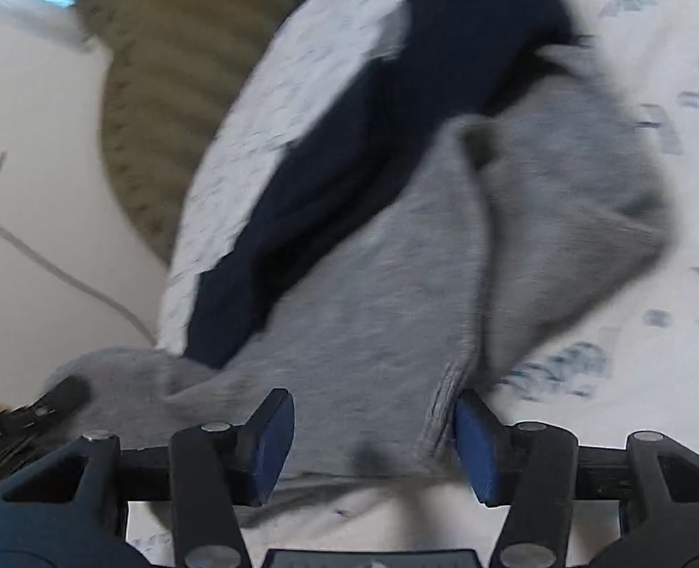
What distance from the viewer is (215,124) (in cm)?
111.2

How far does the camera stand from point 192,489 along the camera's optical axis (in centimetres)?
7.2

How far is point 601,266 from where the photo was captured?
14.8cm

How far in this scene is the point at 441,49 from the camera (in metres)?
0.29

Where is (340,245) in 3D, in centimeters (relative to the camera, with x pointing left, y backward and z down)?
(0.5, -32.4, -2.4)

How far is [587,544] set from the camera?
0.11m

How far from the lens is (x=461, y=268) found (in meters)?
0.19

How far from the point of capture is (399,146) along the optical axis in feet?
0.97

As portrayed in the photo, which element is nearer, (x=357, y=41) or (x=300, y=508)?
(x=300, y=508)

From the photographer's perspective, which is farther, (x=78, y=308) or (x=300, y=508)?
(x=78, y=308)

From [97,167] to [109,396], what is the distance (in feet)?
3.06

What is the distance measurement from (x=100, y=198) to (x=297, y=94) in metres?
0.71

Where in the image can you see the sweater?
(378, 292)

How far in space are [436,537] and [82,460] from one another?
0.444 ft

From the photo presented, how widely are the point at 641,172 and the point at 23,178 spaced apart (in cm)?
121.3

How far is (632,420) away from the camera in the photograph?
129 mm

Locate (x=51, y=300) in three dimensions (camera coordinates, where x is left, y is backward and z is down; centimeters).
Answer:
(67.3, -107.4, 3.8)

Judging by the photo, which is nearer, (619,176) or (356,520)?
(619,176)
